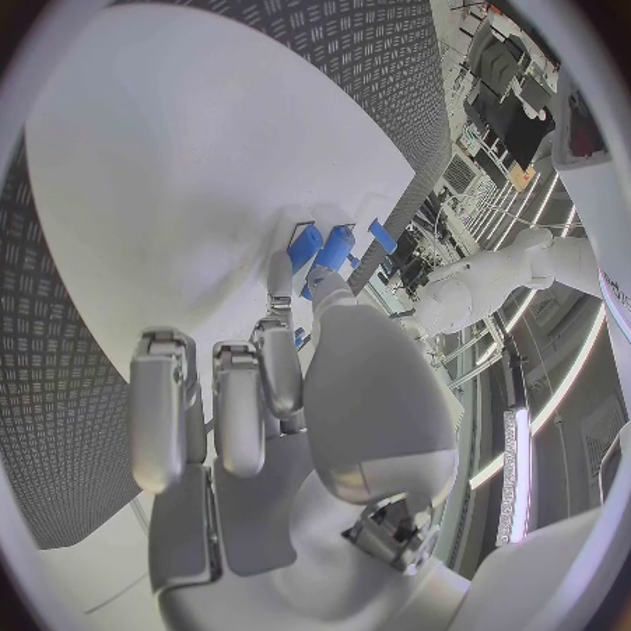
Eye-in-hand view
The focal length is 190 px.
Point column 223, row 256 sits 0.093 meters from the camera.
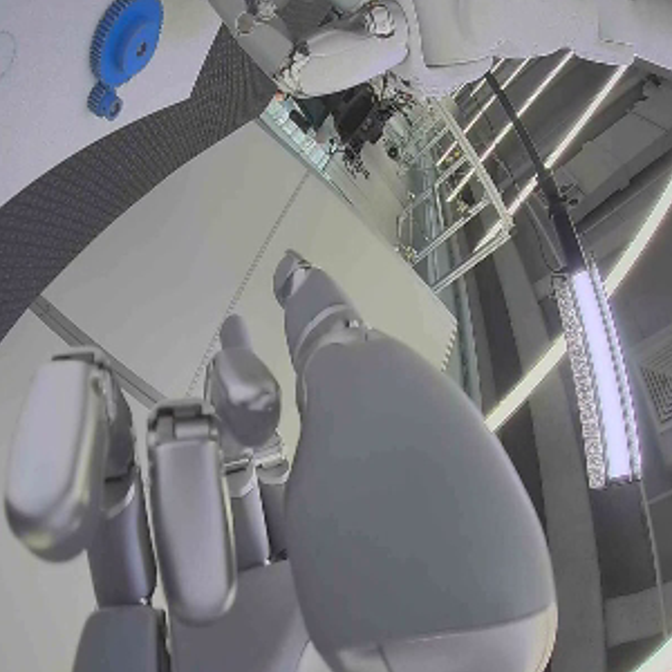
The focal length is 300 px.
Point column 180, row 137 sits 0.344 meters from the camera.
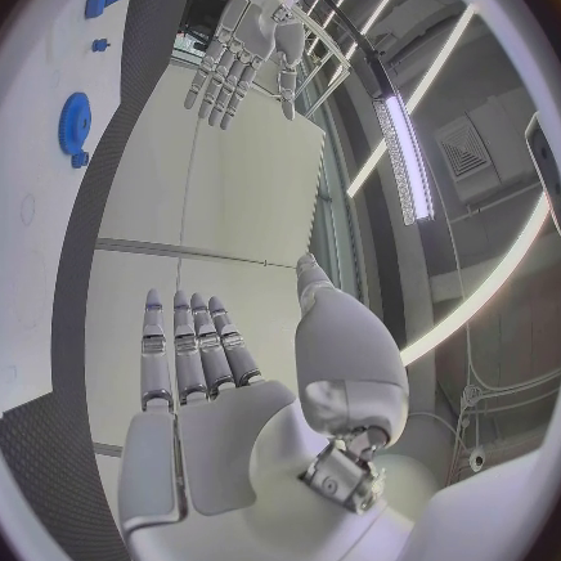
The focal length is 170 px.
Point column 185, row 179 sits 0.783 meters from the camera.
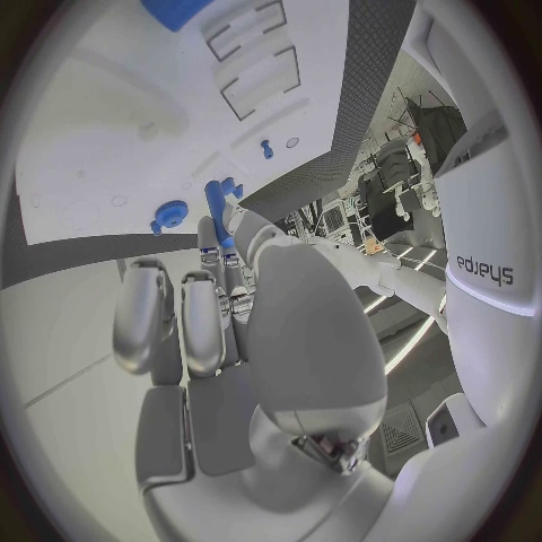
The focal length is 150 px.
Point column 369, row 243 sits 3.330 meters from the camera.
